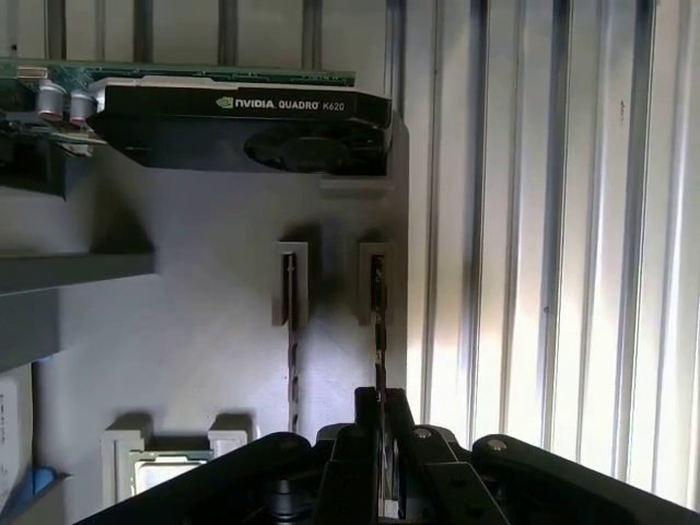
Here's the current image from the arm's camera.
Q: What distance is the grey parts holder at (198, 317) from the camera at? Answer in a sentence.
A: That's 19.9 cm.
Q: Where along the depth axis is the ram at (377, 317), counting from the camera? Tell me briefly.
A: Around 19.7 cm.
Q: How much distance separates the camera from the surface at (78, 142)? Tell me briefly.
A: Approximately 15.4 cm.
Q: Work out how far the surface at (539, 283) is from the camera's viewpoint. Answer in a sentence.
A: The camera is 20.7 cm from the surface at (539, 283).
Q: How far is the surface at (502, 401) to the grey parts holder at (198, 317)? Tell me briefly.
A: Just about 15.1 cm.
